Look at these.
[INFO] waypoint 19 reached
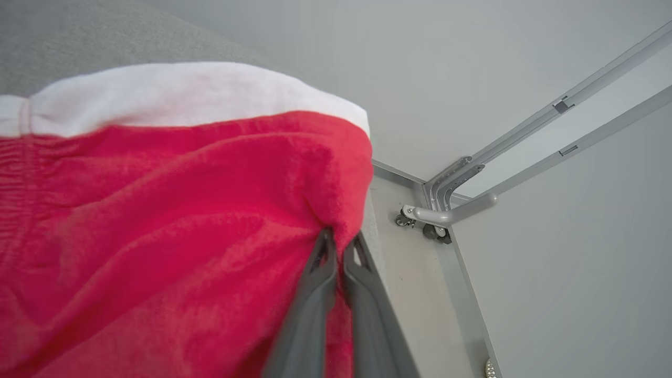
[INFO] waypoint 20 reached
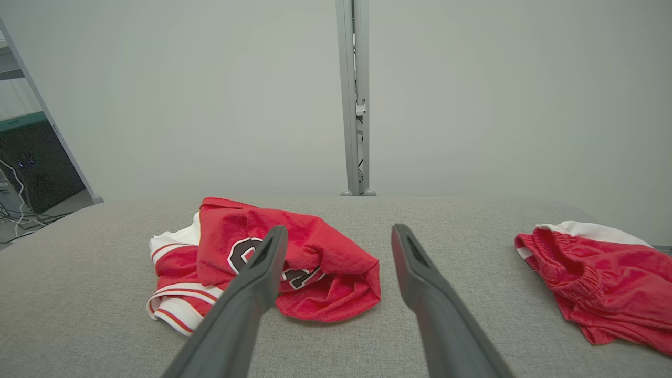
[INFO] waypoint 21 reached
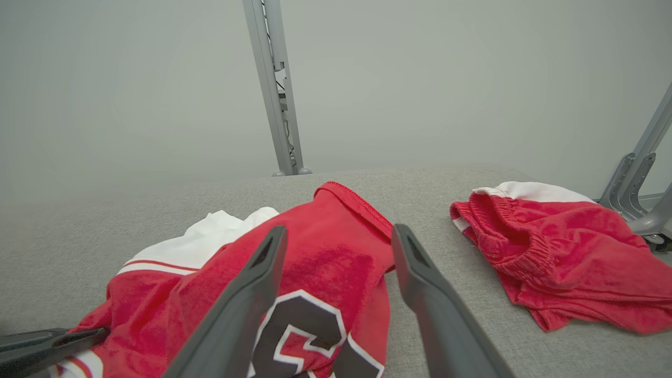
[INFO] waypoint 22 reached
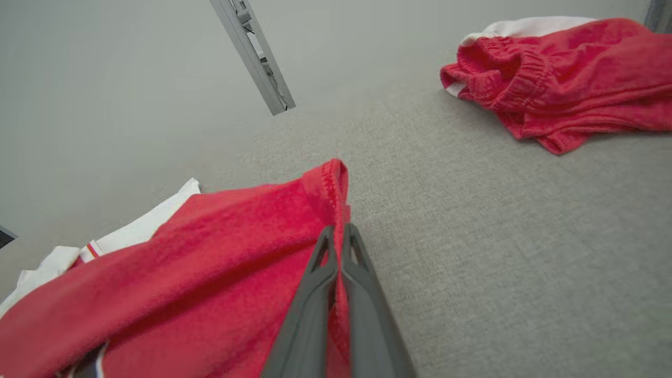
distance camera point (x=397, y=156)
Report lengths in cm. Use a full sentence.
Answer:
The distance between the camera and point (x=397, y=156) comes out to 20.6 cm.
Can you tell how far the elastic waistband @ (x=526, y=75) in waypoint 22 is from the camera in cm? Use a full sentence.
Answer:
From the lens, the elastic waistband @ (x=526, y=75) in waypoint 22 is about 15.3 cm away.
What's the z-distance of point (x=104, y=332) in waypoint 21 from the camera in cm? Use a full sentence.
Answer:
The camera is separated from point (x=104, y=332) in waypoint 21 by 17.5 cm.
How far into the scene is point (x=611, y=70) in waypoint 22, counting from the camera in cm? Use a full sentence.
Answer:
The photo places point (x=611, y=70) in waypoint 22 at a depth of 14.3 cm.
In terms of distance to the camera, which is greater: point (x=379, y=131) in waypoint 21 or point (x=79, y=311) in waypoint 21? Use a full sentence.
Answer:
Of point (x=379, y=131) in waypoint 21 and point (x=79, y=311) in waypoint 21, the one sitting further away is point (x=379, y=131) in waypoint 21.
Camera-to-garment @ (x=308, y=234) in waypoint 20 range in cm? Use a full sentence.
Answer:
The camera depth at the garment @ (x=308, y=234) in waypoint 20 is 26.3 cm.
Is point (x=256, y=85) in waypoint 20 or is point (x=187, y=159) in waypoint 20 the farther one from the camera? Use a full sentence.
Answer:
Depth comparison of point (x=256, y=85) in waypoint 20 and point (x=187, y=159) in waypoint 20: the farther is point (x=187, y=159) in waypoint 20.
